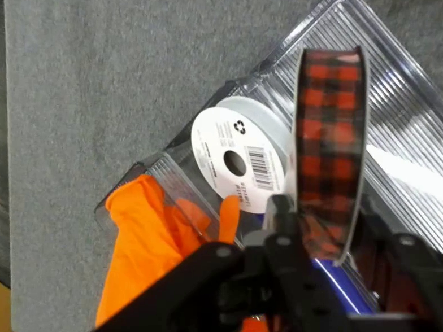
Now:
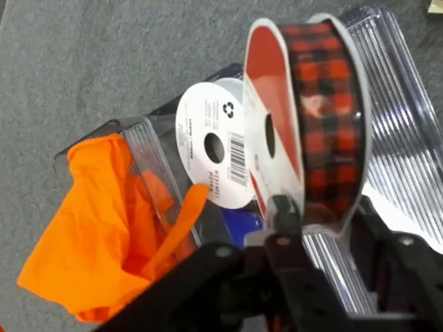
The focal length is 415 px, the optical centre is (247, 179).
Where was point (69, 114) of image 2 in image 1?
[91, 170]
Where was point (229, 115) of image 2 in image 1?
[242, 131]
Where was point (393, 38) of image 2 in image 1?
[363, 14]
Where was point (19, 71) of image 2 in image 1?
[35, 144]
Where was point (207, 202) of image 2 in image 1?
[240, 212]
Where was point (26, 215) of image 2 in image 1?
[78, 273]
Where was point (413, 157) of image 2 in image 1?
[416, 115]
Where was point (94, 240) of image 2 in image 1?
[153, 272]
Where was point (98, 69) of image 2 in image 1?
[106, 121]
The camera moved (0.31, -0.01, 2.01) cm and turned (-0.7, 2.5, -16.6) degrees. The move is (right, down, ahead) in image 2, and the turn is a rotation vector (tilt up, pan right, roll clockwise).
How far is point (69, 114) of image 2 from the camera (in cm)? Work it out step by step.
In image 1: (91, 170)
Lens distortion: small
With the camera's turn undone = (91, 170) rotated by (0.7, -2.5, 16.6) degrees = (80, 117)
Parallax in x = 80 - 69 = 11 px
Pixels from centre = 80 - 247 = -167 px
Depth = (focal length × move right - pixels from centre × move ahead) / parallax = (415 × 0.31 - (-167) × 2.01) / 11 = (128.65 - (-335.67)) / 11 = 464.32 / 11 = 42.2 cm
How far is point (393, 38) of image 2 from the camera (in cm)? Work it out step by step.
In image 1: (363, 14)
Lens distortion: small
With the camera's turn undone = (363, 14) rotated by (0.7, -2.5, 16.6) degrees = (387, 48)
Parallax in y = 48 - 38 = 10 px
Pixels from centre = 48 - 179 = -131 px
Depth = (focal length × move down - pixels from centre × move ahead) / parallax = (415 × (-0.01) - (-131) × 2.01) / 10 = (-4.15 - (-263.31)) / 10 = 259.16 / 10 = 25.9 cm
